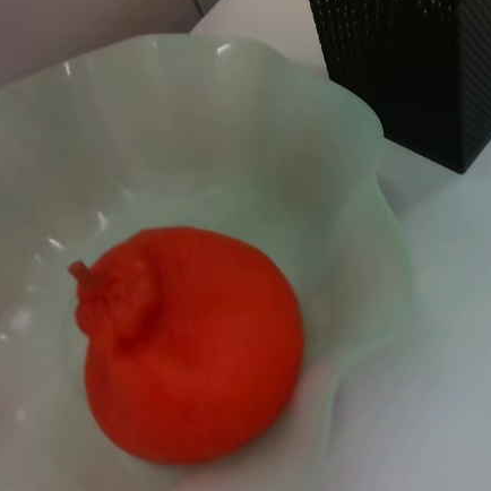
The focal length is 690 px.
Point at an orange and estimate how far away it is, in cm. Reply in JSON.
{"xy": [189, 349], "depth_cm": 22.1}
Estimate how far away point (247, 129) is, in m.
0.297
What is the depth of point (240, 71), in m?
0.289
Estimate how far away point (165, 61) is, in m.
0.296
